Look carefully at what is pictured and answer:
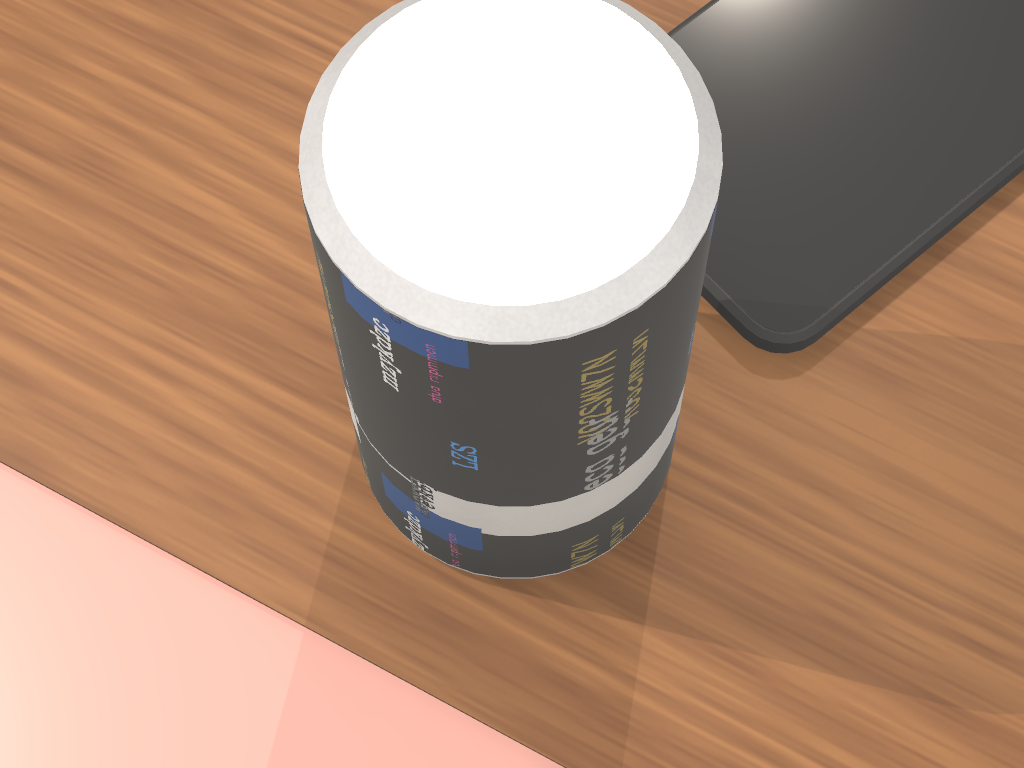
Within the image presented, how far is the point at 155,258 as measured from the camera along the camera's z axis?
423mm

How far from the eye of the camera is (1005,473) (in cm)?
40.1

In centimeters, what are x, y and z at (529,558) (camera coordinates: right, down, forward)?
(0.3, 3.4, 37.6)

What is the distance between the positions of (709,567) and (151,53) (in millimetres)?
177

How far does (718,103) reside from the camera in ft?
1.41

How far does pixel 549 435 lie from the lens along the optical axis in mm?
319

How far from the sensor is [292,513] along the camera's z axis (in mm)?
399

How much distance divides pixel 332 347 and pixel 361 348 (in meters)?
0.10

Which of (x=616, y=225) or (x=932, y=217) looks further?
(x=932, y=217)

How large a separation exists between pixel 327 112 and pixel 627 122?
0.05 meters

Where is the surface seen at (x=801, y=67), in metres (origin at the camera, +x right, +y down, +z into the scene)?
(0.065, -0.072, 0.432)

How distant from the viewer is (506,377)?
0.30 m

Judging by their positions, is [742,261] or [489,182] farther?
[742,261]

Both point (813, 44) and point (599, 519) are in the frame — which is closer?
point (599, 519)

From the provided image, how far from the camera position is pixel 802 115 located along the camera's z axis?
42.7 cm

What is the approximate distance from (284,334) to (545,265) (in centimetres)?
14.2

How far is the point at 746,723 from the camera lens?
1.247 feet

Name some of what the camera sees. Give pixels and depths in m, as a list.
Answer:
- can (512, 267): 0.285 m
